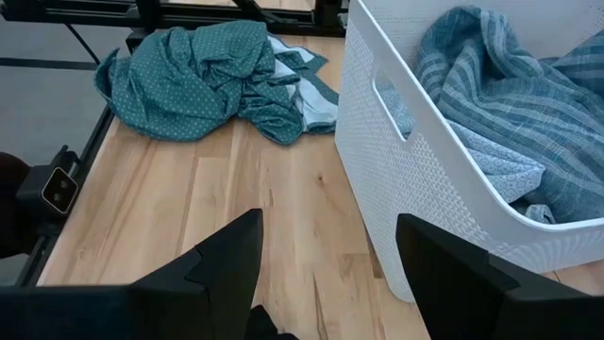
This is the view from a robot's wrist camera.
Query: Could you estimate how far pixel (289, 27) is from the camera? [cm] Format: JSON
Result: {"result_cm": 65.2}
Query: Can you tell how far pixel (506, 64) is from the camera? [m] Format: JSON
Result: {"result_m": 0.322}
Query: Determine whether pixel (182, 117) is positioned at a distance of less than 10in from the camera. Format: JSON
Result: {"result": false}
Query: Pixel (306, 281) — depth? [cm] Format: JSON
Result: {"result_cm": 34.3}
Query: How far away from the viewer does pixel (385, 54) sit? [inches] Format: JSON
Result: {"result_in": 10.1}
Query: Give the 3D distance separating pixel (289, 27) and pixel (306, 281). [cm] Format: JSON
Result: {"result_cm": 53.3}
